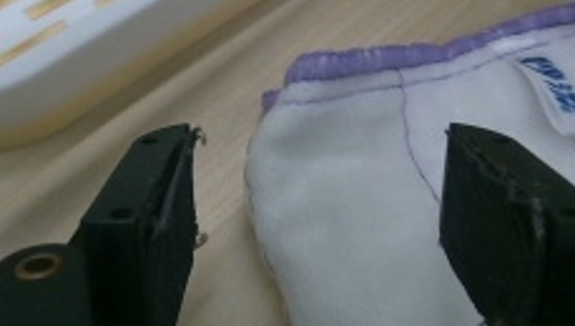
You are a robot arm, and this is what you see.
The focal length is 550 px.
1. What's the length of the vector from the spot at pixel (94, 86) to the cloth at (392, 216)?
approx 79 mm
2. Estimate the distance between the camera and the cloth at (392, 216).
Roughly 118 mm from the viewpoint.
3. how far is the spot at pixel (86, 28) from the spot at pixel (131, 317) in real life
Straight line: 78 mm.
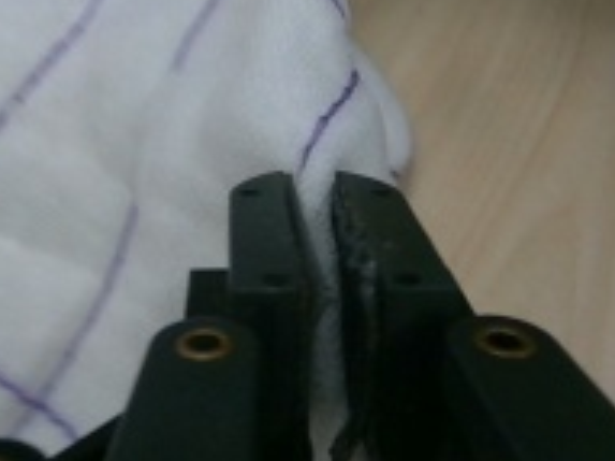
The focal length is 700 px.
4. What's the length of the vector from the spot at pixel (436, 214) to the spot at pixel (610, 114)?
approx 56 mm
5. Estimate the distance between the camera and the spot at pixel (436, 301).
Roughly 76 mm from the viewpoint.
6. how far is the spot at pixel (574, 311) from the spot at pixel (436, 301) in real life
Straight line: 83 mm.
